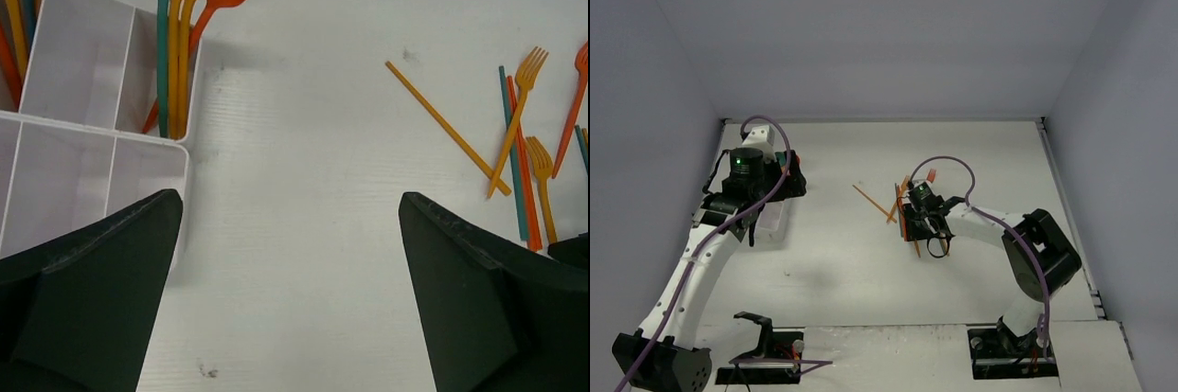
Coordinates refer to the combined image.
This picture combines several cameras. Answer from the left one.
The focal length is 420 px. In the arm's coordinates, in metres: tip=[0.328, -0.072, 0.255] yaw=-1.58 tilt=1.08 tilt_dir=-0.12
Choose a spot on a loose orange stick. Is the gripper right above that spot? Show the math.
Loose orange stick: at (447, 129)
Going straight down, the gripper lands at: (244, 216)
Offset right in the image ~ 0.202 m
Offset up in the image ~ 0.090 m
Image right, in the arm's axes = (cos(yaw), sin(yaw)) = (cos(-1.58), sin(-1.58)) = (-0.009, -1.000)
Image up, in the arm's axes = (-sin(yaw), cos(yaw)) = (1.000, -0.009)
Move = offset right * image right + offset up * image up = 0.202 * (-0.009, -1.000) + 0.090 * (1.000, -0.009) = (0.088, -0.203) m
New position = tip + move = (0.328, -0.072) + (0.088, -0.203) = (0.416, -0.275) m
Length of the move = sqrt(0.088**2 + (-0.203)**2) = 0.221 m
Lined up (within 0.02 m)? 0.221 >= 0.02, so no
